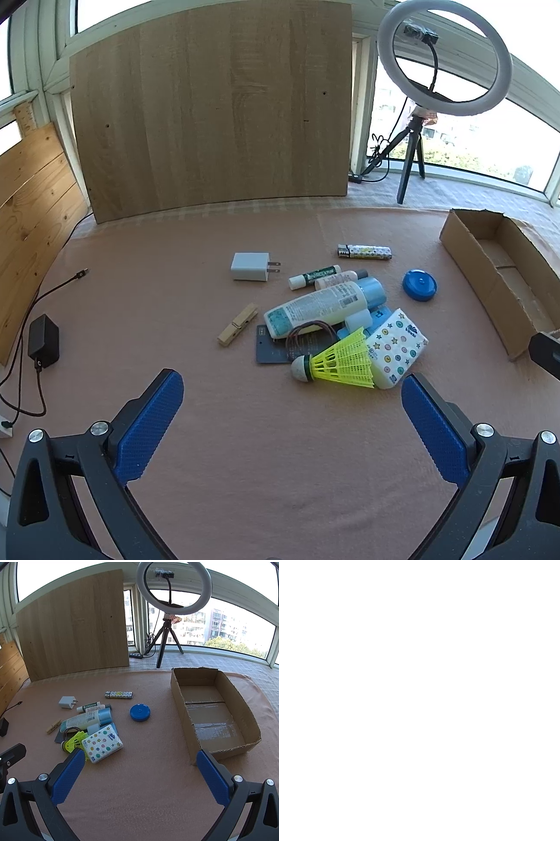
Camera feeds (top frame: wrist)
Operator: How far is the white bottle near (319,308) from where the picture was taken?
A. 199 millimetres B. 286 millimetres
Robot: B
Operator: How far is the white charger near (251,266) from where the picture was taken?
A. 589 millimetres B. 1021 millimetres C. 340 millimetres
Robot: C
Operator: How far is the clothespin near (238,324) from where the picture was taken?
A. 505 millimetres B. 293 millimetres
Robot: B
Operator: How far is the yellow shuttlecock near (341,362) from where the picture was taken?
A. 229 millimetres B. 418 millimetres
Robot: A
Operator: How far is the lighter near (365,252) from where the picture was taken?
A. 681 millimetres B. 1250 millimetres C. 371 millimetres
Robot: C
